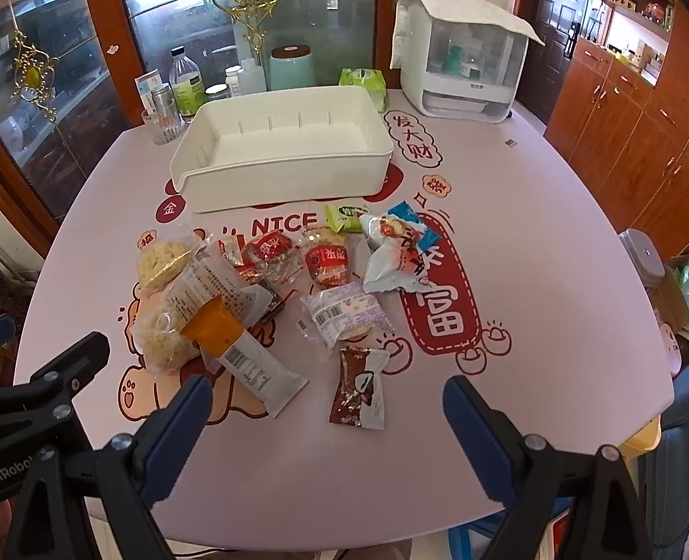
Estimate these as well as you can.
Distance from camera: which is greater, the point at x=75, y=274 or the point at x=367, y=427?

point at x=75, y=274

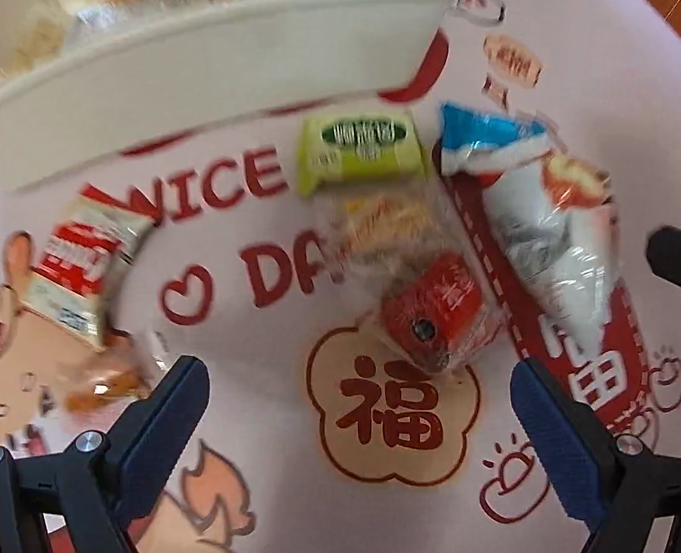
Distance from camera: which is greater, the point at x=630, y=368 or the point at x=66, y=458?

point at x=630, y=368

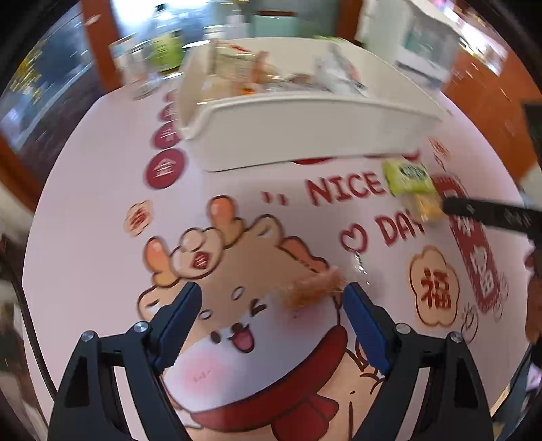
Distance from camera: which is greater, the point at x=147, y=226 or the point at x=346, y=96?

point at x=147, y=226

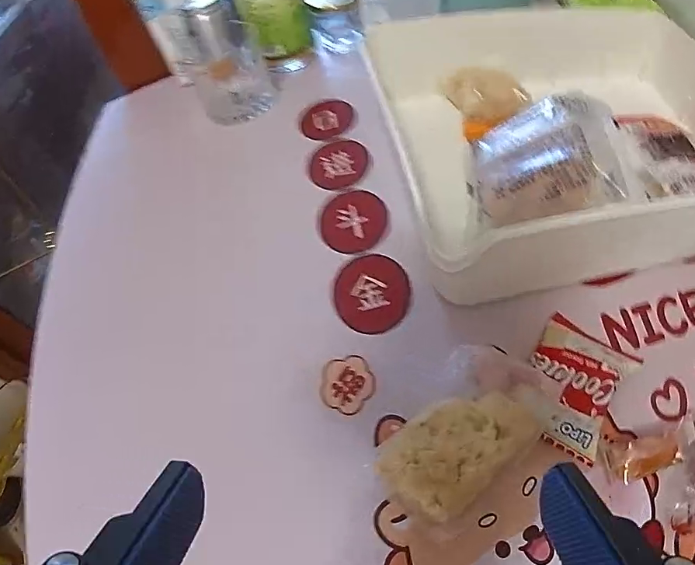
Distance from camera: which is greater, the point at x=138, y=239 or the point at x=178, y=407?

point at x=138, y=239

